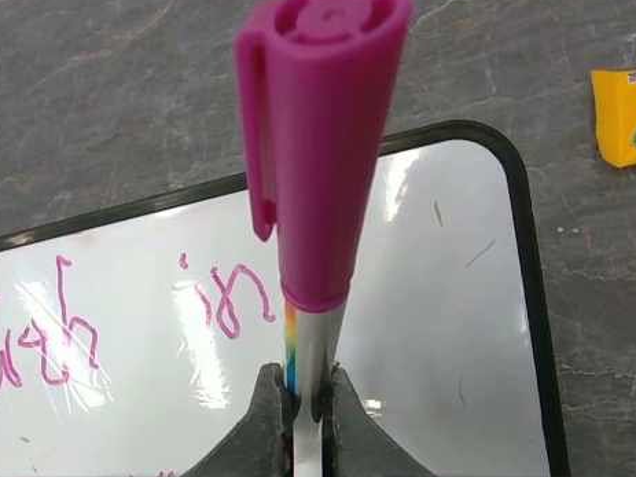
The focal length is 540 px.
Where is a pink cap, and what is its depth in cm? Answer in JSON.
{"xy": [318, 50], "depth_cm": 4.2}
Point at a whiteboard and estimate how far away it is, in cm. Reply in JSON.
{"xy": [102, 349], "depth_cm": 20.4}
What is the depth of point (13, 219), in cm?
46.7
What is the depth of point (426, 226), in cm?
16.7
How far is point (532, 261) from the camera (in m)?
0.16
